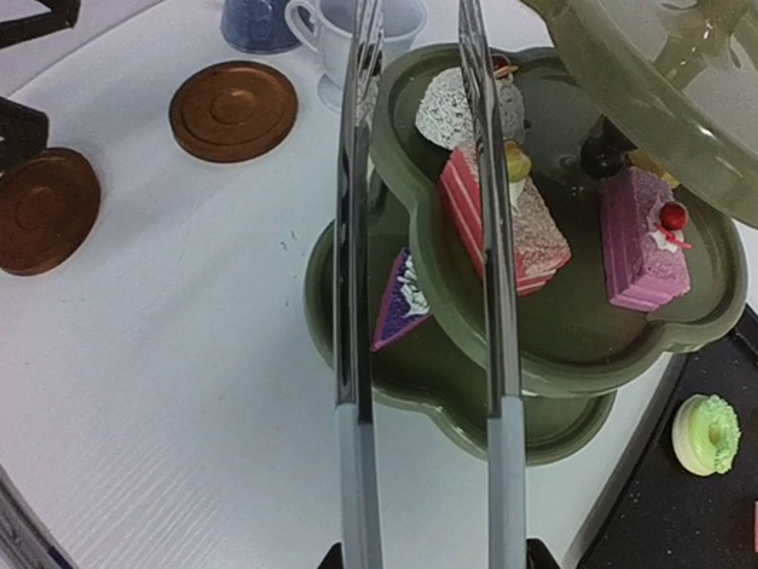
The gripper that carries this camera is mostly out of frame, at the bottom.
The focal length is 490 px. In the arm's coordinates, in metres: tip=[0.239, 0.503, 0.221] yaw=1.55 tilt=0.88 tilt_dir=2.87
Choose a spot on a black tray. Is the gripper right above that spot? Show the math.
Black tray: pixel (671, 546)
Where the gripper would land: (438, 566)
Gap right in the picture ~ 0.265 m
Gap up in the picture ~ -0.039 m (as if seen from straight overhead; perspective puts the point's pixel above the landing spot)
Picture right, in the arm's axes = (cos(yaw), sin(yaw)) = (cos(1.55), sin(1.55)) = (0.021, 1.000)
Picture up, in the arm's axes = (-sin(yaw), cos(yaw)) = (-1.000, 0.021)
Move = gap right * picture right + gap up * picture up = 0.265 * (0.021, 1.000) + (-0.039) * (-1.000, 0.021) = (0.045, 0.264) m
Goal = tip + move = (0.239, 0.503) + (0.045, 0.264) = (0.284, 0.767) m
Distance to move = sqrt(0.045**2 + 0.264**2) = 0.268 m
Lined up (within 0.02 m)? 0.268 >= 0.02, so no
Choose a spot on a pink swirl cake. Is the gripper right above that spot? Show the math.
Pink swirl cake: pixel (646, 265)
Where the gripper would land: (438, 566)
Gap right in the picture ~ 0.114 m
Gap up in the picture ~ 0.111 m
Picture right, in the arm's axes = (cos(yaw), sin(yaw)) = (cos(1.55), sin(1.55)) = (0.021, 1.000)
Picture up, in the arm's axes = (-sin(yaw), cos(yaw)) = (-1.000, 0.021)
Move = gap right * picture right + gap up * picture up = 0.114 * (0.021, 1.000) + 0.111 * (-1.000, 0.021) = (-0.109, 0.116) m
Goal = tip + move = (0.239, 0.503) + (-0.109, 0.116) = (0.130, 0.619) m
Distance to move = sqrt((-0.109)**2 + 0.116**2) = 0.159 m
Lined up (within 0.02 m)? 0.159 >= 0.02, so no
